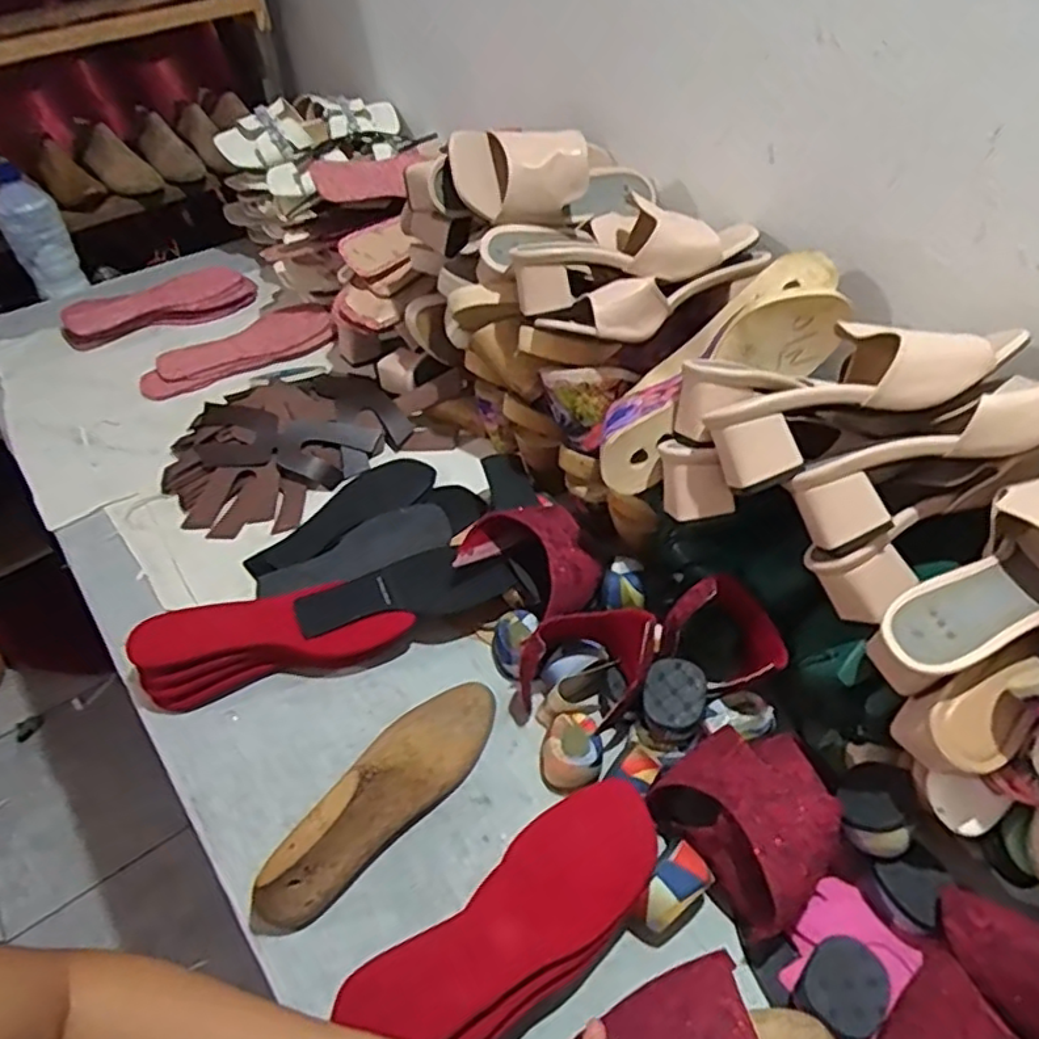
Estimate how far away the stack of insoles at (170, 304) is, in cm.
106.7
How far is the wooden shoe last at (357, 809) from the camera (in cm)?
57.6
